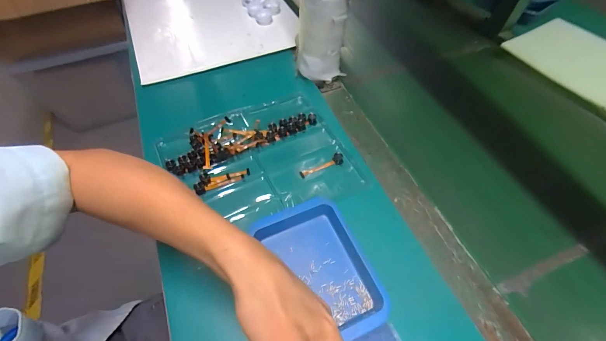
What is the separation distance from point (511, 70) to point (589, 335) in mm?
483

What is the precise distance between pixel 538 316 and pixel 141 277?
2.203 ft

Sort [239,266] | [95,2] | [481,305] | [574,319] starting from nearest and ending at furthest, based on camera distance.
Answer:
[239,266]
[481,305]
[574,319]
[95,2]

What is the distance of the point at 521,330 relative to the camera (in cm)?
31.3

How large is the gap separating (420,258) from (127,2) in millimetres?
832

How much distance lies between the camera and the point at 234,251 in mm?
216

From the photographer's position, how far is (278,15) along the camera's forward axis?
65.3cm

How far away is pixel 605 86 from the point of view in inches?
21.13

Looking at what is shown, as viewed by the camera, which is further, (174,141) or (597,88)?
(597,88)

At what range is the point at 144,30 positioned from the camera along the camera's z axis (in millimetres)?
730

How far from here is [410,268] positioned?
35.2 cm

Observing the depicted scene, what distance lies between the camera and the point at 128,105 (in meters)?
1.363

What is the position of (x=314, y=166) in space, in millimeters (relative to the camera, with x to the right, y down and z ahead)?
(17, -6, 431)

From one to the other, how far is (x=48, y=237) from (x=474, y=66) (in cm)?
74.7

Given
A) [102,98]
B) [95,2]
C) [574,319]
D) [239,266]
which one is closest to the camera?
[239,266]

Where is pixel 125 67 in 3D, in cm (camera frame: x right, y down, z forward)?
(-72.9, -42.3, 118.2)

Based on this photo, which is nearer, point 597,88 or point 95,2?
point 597,88

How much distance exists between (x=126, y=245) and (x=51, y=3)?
858 millimetres

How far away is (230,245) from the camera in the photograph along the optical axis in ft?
0.719

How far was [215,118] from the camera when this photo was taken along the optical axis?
45.8 centimetres

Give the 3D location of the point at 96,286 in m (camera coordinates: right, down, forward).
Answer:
(-0.375, 0.210, 0.523)

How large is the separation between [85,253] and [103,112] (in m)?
1.030

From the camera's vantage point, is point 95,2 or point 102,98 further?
point 102,98
